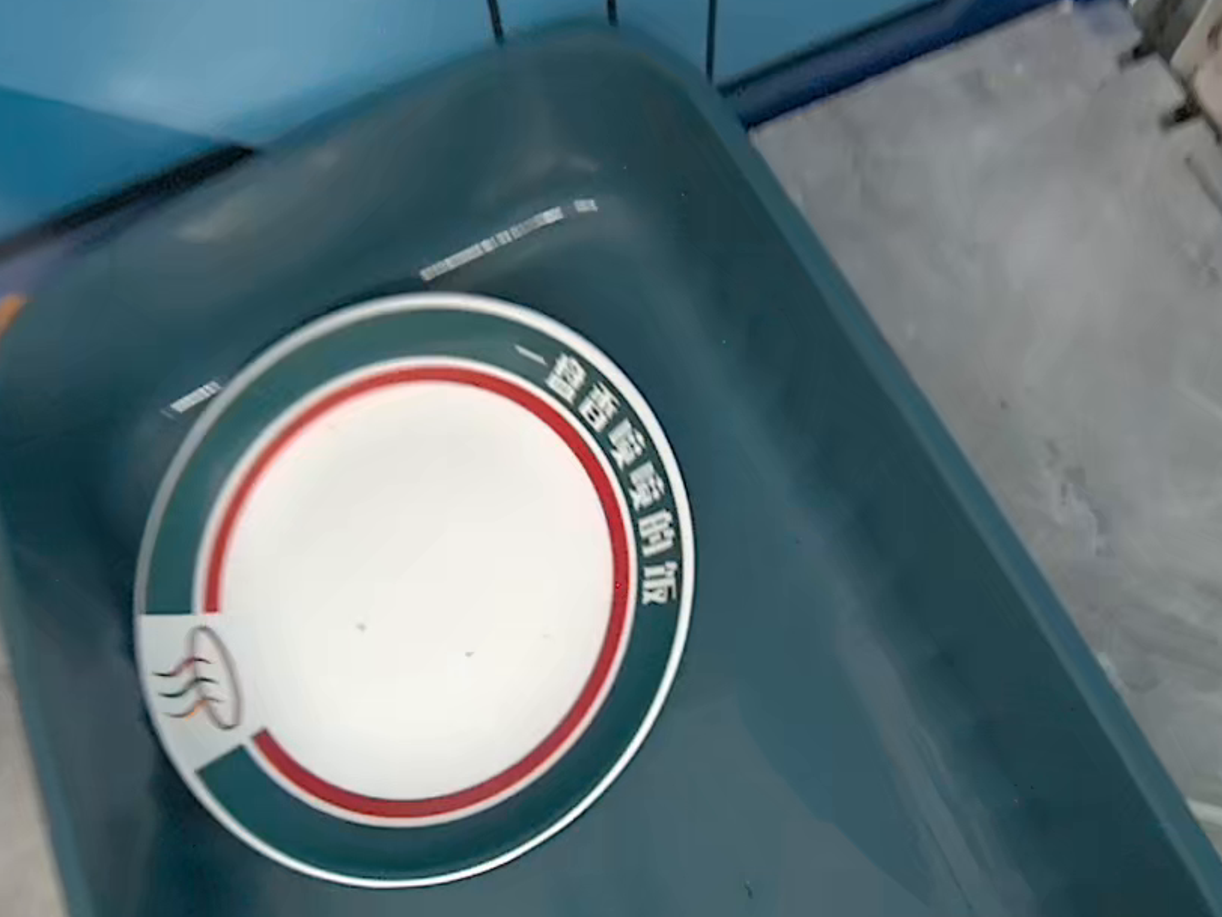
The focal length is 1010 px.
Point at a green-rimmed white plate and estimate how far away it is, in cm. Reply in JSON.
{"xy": [417, 541], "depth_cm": 33.5}
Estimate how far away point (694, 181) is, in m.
0.32
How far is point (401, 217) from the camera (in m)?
0.35
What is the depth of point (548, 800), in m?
0.29
